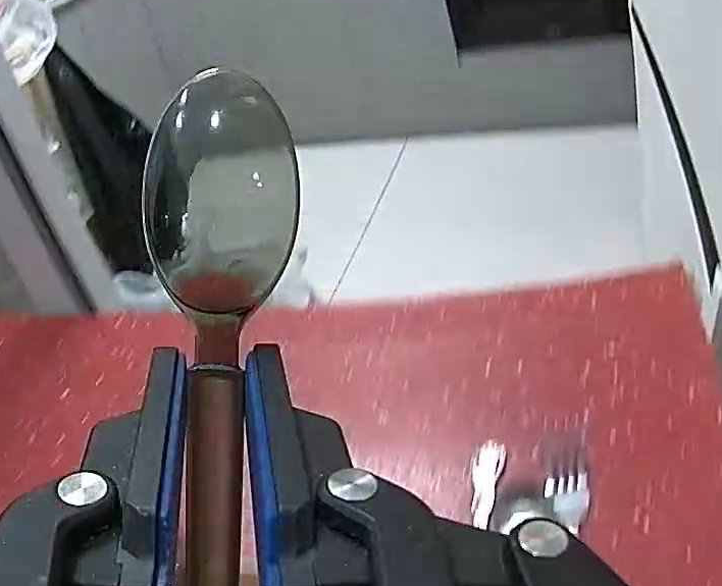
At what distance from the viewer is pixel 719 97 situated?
0.447 metres

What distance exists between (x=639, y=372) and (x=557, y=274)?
38.69 inches

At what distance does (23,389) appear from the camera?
0.515 metres

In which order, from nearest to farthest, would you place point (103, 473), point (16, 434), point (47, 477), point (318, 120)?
point (103, 473) → point (47, 477) → point (16, 434) → point (318, 120)

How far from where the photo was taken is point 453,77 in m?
1.791

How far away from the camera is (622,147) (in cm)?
166.0

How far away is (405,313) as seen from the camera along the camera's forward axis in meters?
0.503

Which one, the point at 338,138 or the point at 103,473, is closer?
the point at 103,473

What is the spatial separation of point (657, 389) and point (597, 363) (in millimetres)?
50

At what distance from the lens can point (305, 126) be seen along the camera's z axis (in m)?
2.058

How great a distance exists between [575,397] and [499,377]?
0.189ft

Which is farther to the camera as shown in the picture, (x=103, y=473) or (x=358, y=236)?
(x=358, y=236)

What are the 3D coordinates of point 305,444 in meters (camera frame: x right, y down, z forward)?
(-0.008, 0.024, 0.097)

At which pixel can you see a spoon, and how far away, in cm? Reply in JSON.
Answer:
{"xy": [533, 483], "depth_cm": 35.1}

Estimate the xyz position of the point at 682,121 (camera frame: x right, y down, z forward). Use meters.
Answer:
(0.392, -0.182, 0.657)

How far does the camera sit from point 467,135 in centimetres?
190.4

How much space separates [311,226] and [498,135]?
0.659m

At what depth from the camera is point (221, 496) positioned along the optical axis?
0.329 ft
